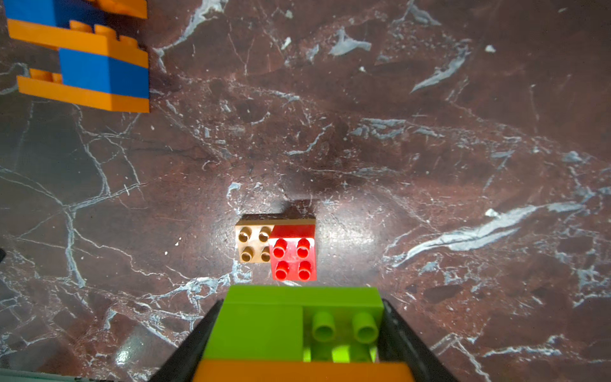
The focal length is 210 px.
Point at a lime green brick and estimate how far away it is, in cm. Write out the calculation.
Position in the image: (255, 332)
Endpoints: (212, 331), (303, 333)
Apparent size = sqrt((303 - 212)**2 + (333 - 331)**2) = 91 px
Real size ~ 3.2 cm
Depth = focal length * real size / apparent size = 210 * 3.2 / 91 = 7.4 cm
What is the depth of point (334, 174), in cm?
16.0
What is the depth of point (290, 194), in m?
0.168
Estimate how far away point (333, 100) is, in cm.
14.7
